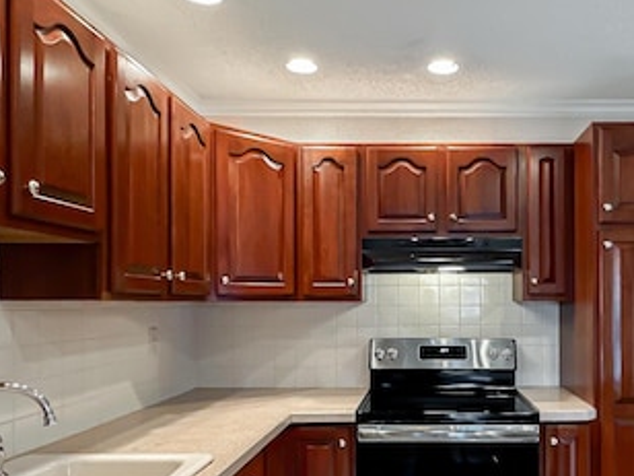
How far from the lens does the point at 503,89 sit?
2.79m

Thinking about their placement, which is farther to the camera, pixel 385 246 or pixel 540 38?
pixel 385 246

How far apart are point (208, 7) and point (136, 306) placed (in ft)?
4.11

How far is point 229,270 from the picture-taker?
2754mm

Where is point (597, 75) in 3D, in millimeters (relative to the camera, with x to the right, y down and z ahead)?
(1301, -748, 2553)

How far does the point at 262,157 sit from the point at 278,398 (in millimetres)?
1151

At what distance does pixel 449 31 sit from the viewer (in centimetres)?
225

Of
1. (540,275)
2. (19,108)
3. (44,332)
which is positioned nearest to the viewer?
(19,108)

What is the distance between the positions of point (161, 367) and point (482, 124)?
79.8 inches

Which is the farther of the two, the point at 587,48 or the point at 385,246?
the point at 385,246

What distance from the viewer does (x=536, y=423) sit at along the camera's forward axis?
222 centimetres

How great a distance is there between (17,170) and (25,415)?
0.89 m

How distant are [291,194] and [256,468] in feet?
4.25

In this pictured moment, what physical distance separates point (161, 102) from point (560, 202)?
5.80ft

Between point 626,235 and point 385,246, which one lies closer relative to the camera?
point 626,235

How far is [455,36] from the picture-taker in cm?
228

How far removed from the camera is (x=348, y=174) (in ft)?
9.36

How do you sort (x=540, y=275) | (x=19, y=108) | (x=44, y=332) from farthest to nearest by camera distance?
(x=540, y=275), (x=44, y=332), (x=19, y=108)

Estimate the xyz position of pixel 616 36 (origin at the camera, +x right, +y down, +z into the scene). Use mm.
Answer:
(1180, -790, 2173)

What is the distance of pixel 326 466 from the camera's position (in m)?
2.42

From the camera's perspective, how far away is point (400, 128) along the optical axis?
3.13m

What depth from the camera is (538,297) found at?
104 inches

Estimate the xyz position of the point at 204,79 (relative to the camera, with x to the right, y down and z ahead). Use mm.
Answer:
(-490, -729, 2964)
